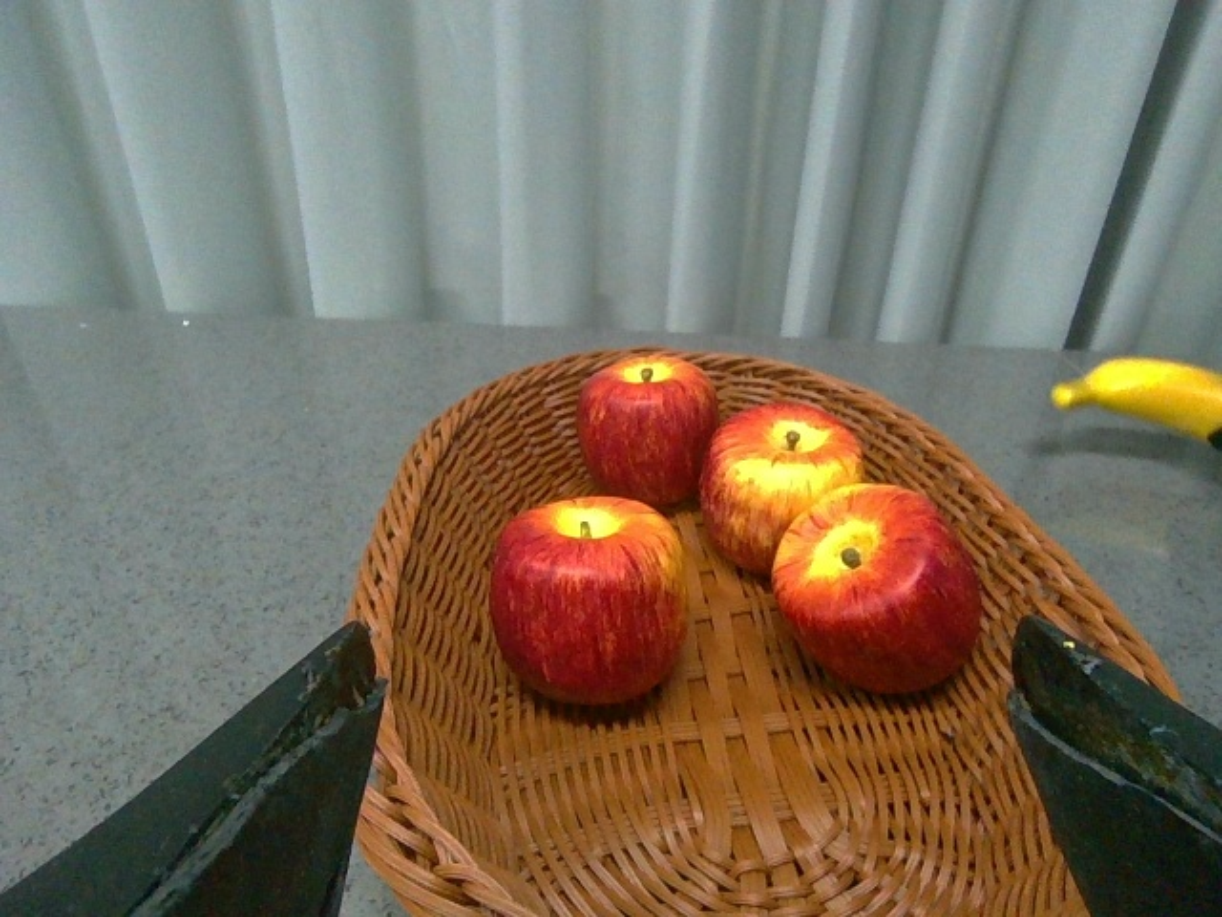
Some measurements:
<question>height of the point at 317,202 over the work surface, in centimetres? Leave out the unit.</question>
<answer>9.9</answer>
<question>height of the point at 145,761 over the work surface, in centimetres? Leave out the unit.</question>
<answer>0.0</answer>
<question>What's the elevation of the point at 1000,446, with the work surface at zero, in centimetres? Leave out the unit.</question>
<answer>0.0</answer>
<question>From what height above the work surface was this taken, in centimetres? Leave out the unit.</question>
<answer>22.0</answer>
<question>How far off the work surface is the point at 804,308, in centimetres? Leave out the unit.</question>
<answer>2.4</answer>
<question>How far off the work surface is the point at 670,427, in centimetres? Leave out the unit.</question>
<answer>6.8</answer>
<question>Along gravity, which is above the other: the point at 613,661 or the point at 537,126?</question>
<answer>point at 537,126</answer>
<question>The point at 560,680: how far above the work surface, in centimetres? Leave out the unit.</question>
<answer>4.0</answer>
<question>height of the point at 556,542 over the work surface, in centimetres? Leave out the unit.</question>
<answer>7.8</answer>
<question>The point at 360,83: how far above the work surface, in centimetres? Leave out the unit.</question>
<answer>18.6</answer>
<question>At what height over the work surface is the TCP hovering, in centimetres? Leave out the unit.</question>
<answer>15.2</answer>
